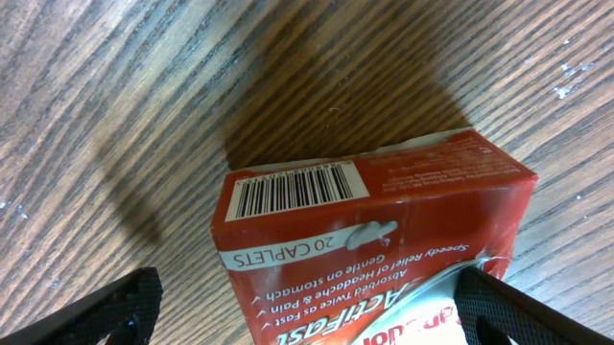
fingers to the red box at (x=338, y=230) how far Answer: 37 millimetres
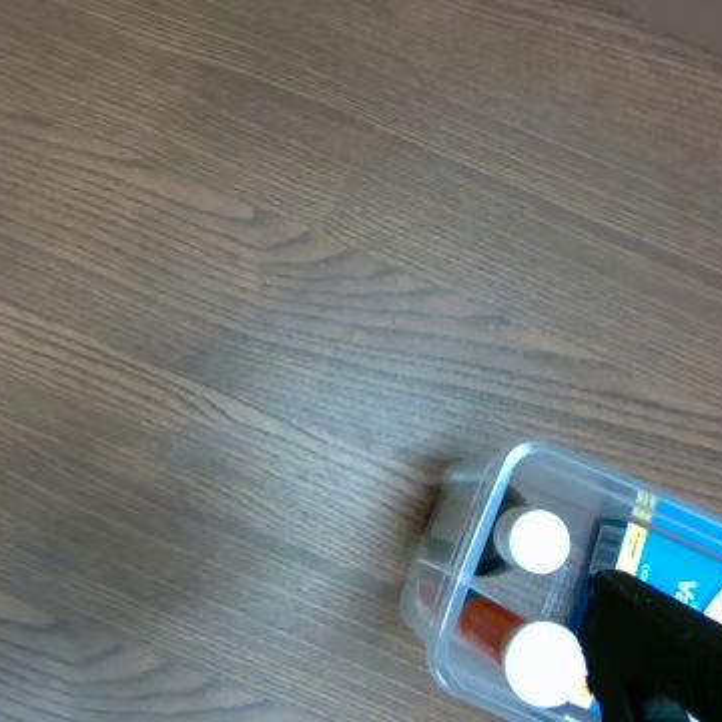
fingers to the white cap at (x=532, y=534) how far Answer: 248 millimetres
